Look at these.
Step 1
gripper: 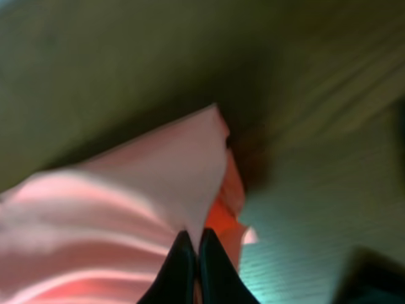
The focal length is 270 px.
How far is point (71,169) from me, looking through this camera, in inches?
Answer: 13.8
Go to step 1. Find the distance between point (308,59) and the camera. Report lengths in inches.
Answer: 10.6
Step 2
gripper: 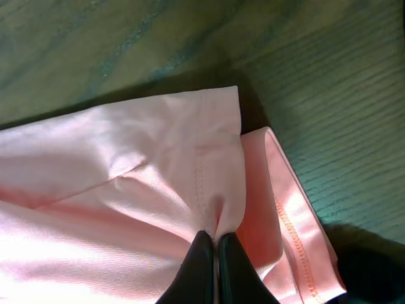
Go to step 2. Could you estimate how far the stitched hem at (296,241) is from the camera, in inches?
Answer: 6.4
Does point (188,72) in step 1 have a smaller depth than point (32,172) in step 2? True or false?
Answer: false
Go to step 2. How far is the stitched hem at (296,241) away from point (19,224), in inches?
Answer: 6.7
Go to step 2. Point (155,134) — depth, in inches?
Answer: 6.1
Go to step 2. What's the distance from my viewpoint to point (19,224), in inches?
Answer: 6.9
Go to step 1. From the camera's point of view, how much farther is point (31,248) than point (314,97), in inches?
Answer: 3.3
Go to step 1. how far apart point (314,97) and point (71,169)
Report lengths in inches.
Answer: 11.9
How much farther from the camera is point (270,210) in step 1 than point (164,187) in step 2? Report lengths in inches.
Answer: 5.1
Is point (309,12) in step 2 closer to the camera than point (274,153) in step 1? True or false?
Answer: true
